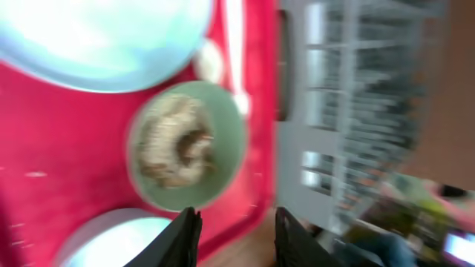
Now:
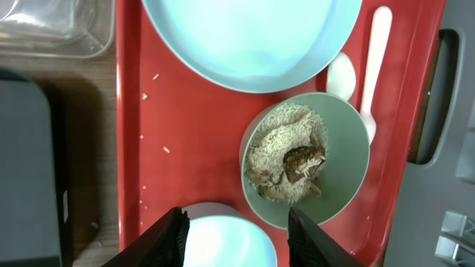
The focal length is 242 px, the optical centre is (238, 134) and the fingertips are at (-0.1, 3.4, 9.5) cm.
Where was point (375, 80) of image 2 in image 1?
[239, 59]
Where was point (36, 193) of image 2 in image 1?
out of view
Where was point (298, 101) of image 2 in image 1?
[174, 90]
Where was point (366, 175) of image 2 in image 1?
[249, 141]
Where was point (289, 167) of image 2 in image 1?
[183, 154]
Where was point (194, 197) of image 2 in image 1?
[91, 212]
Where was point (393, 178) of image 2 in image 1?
[269, 137]
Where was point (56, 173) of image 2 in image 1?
out of view
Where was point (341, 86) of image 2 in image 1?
[211, 69]
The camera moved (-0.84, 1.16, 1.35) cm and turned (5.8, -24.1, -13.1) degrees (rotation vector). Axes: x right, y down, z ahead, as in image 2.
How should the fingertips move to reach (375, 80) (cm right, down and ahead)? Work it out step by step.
Same point in image 1: (239, 59)
Lens distortion: small, but the shift is too small to rely on once the turn is undone
Estimated depth ≈ 24.8 cm
Right of the camera ≈ 14.2 cm
Down from the camera ≈ -5.6 cm
Offset = (right, down, depth) - fingertips = (14.2, -5.6, 24.8) - (-0.1, 3.4, 9.5) = (14.3, -9.0, 15.3) cm
Would the fingertips close on that exact spot? no
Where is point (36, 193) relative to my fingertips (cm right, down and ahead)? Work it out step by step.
Same point in image 1: out of view, so can't triangulate
Estimated depth ≈ 18.9 cm
Right of the camera ≈ -16.0 cm
Down from the camera ≈ 4.7 cm
Offset = (right, down, depth) - fingertips = (-16.0, 4.7, 18.9) - (-0.1, 3.4, 9.5) = (-15.9, 1.3, 9.4) cm
Would the fingertips close on that exact spot? no
